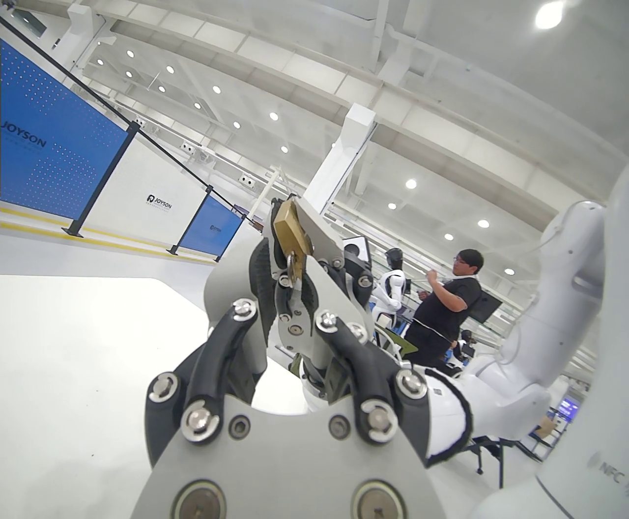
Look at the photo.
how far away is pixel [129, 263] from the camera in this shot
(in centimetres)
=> 223.3 centimetres
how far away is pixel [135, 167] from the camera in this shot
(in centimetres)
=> 226.4 centimetres
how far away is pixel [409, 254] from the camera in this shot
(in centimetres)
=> 604.2 centimetres
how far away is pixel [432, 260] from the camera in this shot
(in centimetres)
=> 601.4 centimetres
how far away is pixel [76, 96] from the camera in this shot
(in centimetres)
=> 153.7 centimetres
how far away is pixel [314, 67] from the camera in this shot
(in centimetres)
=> 372.9 centimetres
